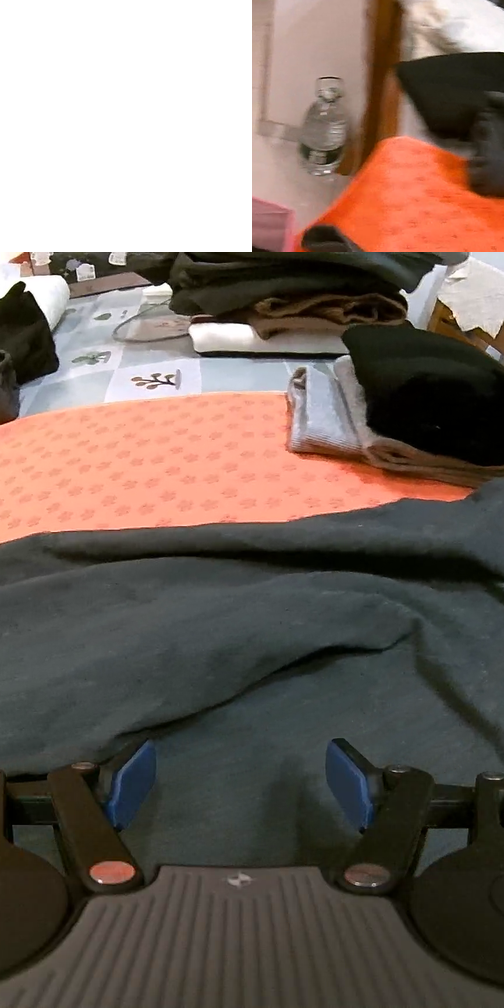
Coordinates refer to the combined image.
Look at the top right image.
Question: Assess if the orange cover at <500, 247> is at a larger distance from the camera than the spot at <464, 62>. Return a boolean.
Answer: false

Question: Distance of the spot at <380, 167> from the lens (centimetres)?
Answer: around 37.5cm

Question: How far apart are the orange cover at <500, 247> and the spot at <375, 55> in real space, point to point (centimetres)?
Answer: around 44.1cm

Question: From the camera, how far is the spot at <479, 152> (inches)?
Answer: around 14.0in

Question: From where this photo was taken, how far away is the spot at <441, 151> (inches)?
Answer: around 15.8in

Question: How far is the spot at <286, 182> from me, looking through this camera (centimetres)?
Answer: around 128.0cm

